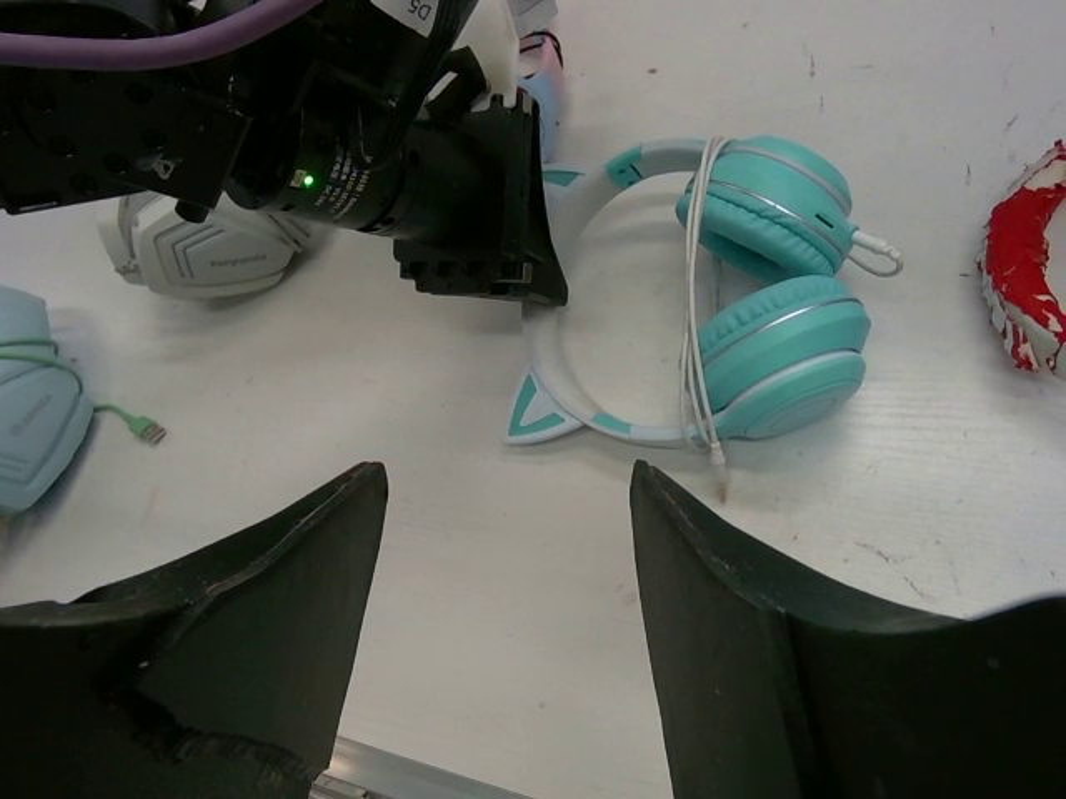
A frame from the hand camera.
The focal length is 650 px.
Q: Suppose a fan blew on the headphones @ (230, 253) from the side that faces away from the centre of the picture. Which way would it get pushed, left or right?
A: right
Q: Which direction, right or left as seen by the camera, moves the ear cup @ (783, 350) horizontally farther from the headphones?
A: right
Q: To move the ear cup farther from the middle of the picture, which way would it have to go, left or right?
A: right
